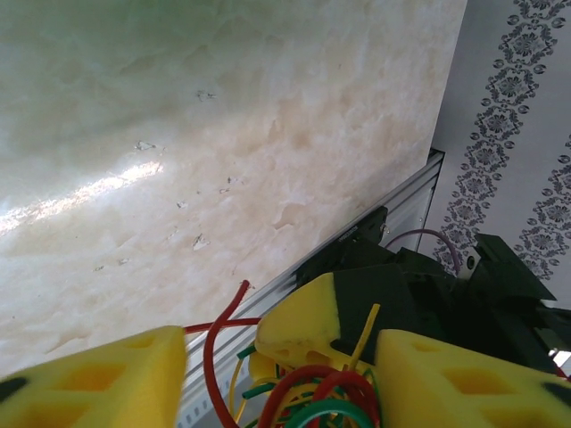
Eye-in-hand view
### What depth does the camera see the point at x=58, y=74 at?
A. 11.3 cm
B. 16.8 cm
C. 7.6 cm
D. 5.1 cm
B

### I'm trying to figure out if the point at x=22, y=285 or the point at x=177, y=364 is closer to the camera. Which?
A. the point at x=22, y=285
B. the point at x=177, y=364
B

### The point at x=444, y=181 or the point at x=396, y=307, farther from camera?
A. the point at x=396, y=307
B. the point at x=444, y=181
B

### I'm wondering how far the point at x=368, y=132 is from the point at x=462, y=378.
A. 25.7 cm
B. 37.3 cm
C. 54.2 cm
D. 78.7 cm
B

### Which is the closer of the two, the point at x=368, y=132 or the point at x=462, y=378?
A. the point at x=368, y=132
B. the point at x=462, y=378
B

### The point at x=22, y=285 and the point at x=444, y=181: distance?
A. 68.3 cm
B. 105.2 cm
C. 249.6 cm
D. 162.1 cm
A

